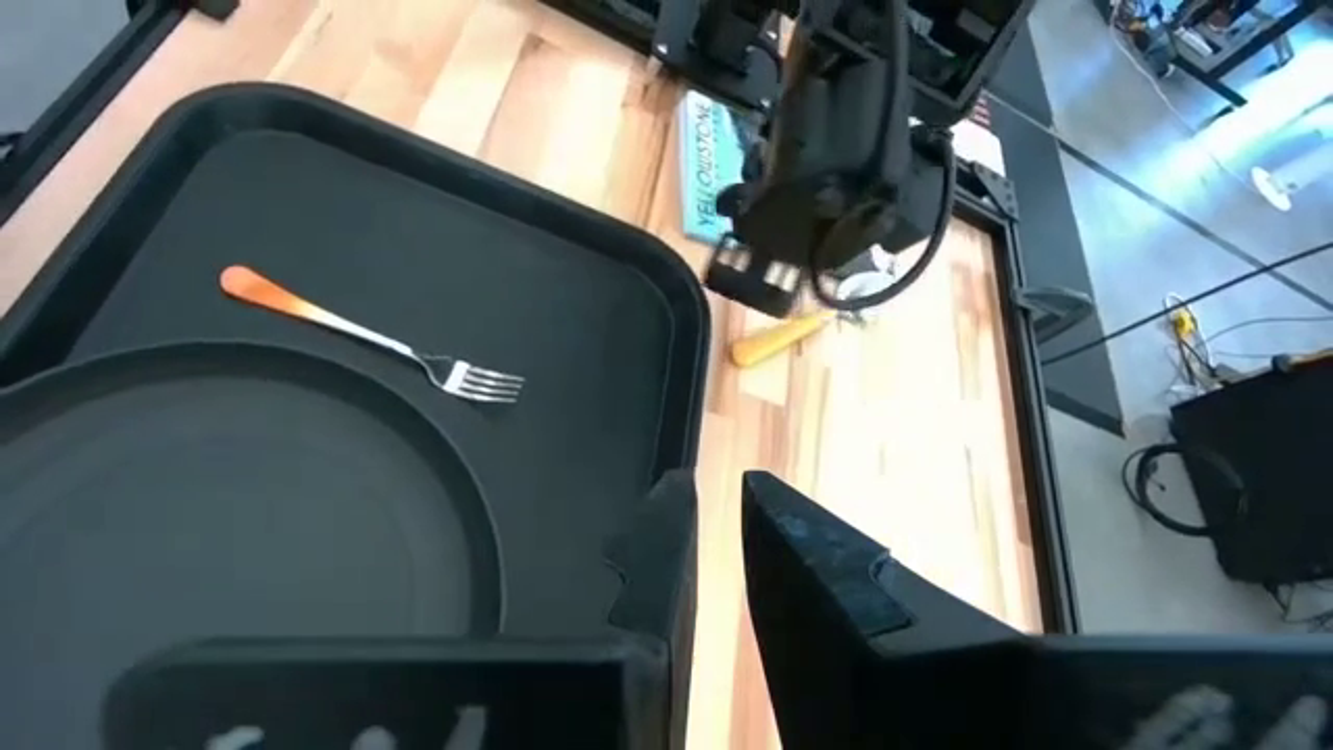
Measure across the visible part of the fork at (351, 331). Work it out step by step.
Physical size: about 17.7 cm
Opposite edges: (221, 279), (517, 398)
Size in the image = sqrt((517 - 221)^2 + (398 - 279)^2) = 319 px
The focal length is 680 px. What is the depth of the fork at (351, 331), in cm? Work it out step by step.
Distance from the camera = focal length * physical size / size in the image = 680 * 17.7 / 319 = 37.7 cm
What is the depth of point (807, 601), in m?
0.07
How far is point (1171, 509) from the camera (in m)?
2.11
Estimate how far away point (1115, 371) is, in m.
2.37
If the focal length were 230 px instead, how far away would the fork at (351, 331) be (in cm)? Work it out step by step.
Distance from the camera = focal length * physical size / size in the image = 230 * 17.7 / 319 = 12.8 cm
